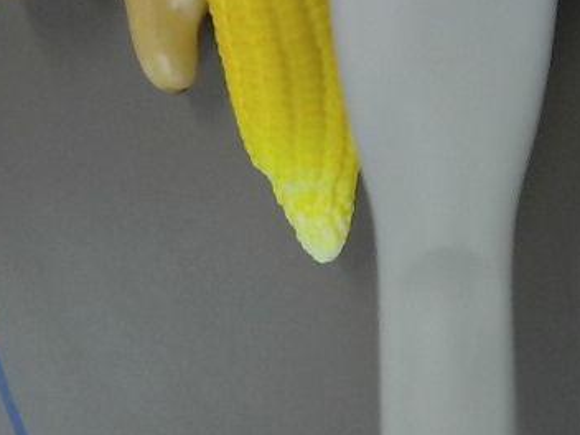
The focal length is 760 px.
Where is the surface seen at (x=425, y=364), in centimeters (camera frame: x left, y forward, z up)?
(-2.3, 13.0, -2.5)

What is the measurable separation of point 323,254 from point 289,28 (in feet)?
0.243

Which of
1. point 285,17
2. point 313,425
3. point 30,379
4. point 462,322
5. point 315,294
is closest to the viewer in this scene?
point 462,322

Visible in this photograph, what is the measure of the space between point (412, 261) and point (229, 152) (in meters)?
0.158

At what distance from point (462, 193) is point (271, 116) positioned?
89 mm

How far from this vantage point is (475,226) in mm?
129

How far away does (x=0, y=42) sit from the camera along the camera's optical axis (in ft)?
1.090

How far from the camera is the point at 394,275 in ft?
0.438

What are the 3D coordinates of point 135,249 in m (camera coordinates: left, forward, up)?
(0.064, 0.332, -0.013)

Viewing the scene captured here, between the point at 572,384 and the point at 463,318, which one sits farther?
the point at 572,384

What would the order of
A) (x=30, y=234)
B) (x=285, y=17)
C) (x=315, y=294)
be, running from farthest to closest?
(x=30, y=234) > (x=315, y=294) > (x=285, y=17)

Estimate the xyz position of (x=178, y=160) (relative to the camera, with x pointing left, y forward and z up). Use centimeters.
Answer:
(4.2, 29.7, 2.2)

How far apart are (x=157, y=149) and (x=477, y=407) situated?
0.658ft

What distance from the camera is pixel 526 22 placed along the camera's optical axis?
126 millimetres

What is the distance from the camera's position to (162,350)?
348mm

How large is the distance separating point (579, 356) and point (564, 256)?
0.034 m

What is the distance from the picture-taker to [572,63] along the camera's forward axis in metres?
0.196

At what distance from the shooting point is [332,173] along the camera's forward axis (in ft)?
0.718

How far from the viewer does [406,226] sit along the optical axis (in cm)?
13.2

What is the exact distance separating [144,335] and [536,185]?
20.1 cm

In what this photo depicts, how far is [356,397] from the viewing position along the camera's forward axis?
0.290 meters

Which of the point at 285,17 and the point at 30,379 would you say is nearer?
the point at 285,17

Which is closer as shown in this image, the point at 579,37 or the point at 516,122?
the point at 516,122
